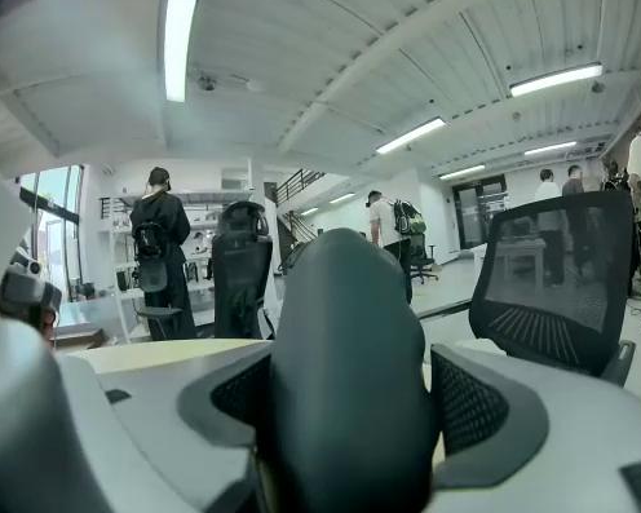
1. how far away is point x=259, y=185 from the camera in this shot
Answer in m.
about 3.24 m
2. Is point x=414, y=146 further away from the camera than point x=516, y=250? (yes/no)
yes
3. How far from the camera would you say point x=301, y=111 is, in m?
about 2.40 m
